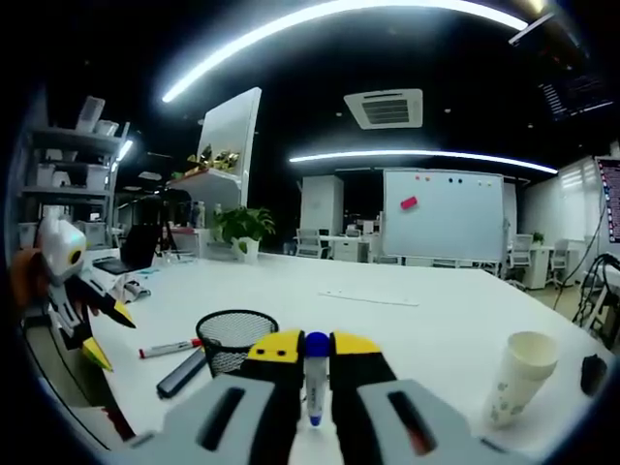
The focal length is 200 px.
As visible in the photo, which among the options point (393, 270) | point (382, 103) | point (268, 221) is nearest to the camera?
point (393, 270)

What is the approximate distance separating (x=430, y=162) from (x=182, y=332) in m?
5.122

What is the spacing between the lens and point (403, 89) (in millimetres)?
1731

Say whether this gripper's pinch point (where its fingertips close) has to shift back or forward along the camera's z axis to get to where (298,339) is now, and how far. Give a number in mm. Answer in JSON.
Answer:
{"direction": "back", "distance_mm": 36}

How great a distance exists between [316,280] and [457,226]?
3.260ft

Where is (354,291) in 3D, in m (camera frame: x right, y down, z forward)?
(0.114, 0.189, 0.633)

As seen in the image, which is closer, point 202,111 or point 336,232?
point 202,111

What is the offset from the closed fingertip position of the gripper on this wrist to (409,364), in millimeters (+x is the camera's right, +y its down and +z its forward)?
(127, 147, 114)

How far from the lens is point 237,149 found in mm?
1359

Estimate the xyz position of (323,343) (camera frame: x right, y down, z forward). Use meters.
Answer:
(0.002, 0.060, 0.098)

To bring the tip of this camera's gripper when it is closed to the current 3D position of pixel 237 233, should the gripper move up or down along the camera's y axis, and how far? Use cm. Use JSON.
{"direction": "up", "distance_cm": 4.8}

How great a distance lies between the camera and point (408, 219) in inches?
49.44

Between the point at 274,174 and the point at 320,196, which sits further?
the point at 320,196

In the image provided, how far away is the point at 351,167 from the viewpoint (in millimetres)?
5534

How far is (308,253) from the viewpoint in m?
3.650

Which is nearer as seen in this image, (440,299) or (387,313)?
(387,313)

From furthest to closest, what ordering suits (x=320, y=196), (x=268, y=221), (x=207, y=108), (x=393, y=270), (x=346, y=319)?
(x=320, y=196) > (x=207, y=108) > (x=268, y=221) > (x=393, y=270) > (x=346, y=319)

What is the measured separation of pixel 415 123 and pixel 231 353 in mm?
3181

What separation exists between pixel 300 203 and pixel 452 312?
610.6cm

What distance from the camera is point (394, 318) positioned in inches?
16.49

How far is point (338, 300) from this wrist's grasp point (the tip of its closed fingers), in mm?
447

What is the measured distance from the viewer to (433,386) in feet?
0.590

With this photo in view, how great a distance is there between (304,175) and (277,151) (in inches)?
87.53

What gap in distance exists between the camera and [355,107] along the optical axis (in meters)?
2.214

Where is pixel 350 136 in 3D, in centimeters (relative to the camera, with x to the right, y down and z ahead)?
(57.4, -175.4, 339.2)

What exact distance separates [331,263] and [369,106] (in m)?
2.119

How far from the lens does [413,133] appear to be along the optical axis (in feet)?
9.627
